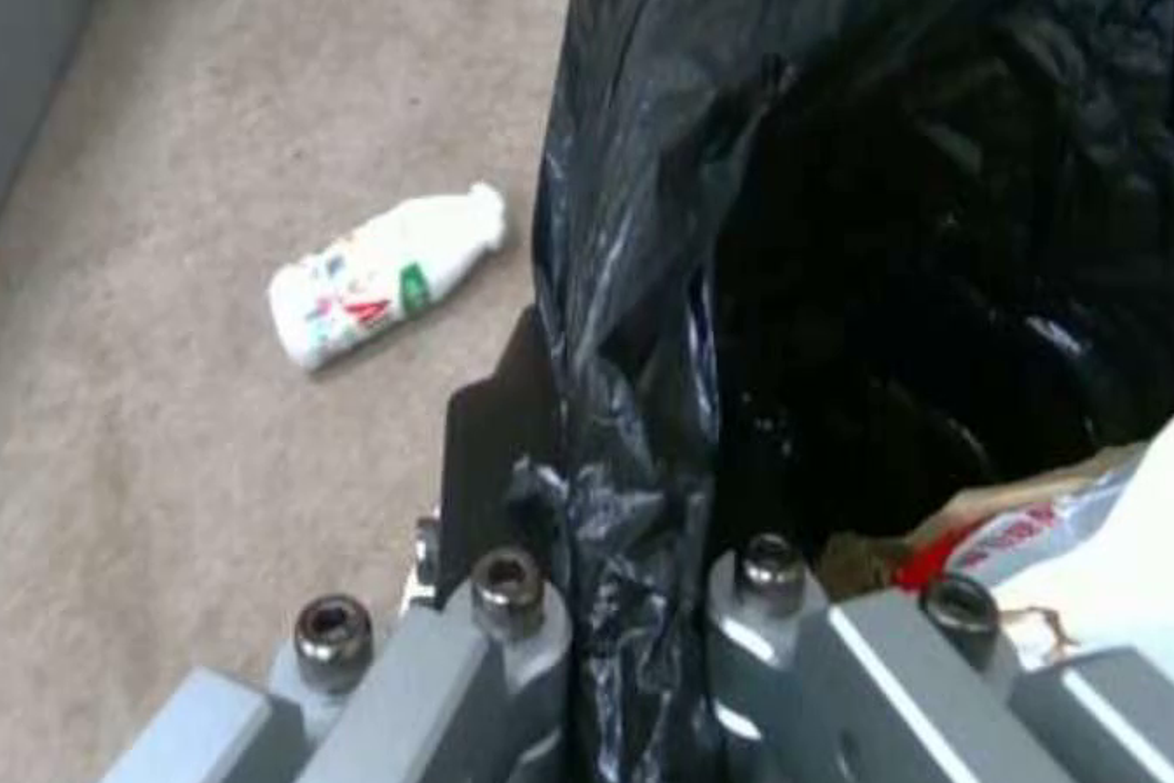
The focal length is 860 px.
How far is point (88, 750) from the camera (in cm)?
45.8
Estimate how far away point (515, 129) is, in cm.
59.8
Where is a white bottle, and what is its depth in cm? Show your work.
Location: (384, 276)
Edge pixels: (274, 332), (507, 206)
Span in the image = √((507 − 274)² + (332 − 206)²) = 265 px
Real span ≈ 15.2 cm
Depth = focal length × real span / span in the image = 860 × 15.2 / 265 = 49.3 cm
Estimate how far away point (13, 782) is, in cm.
45.8
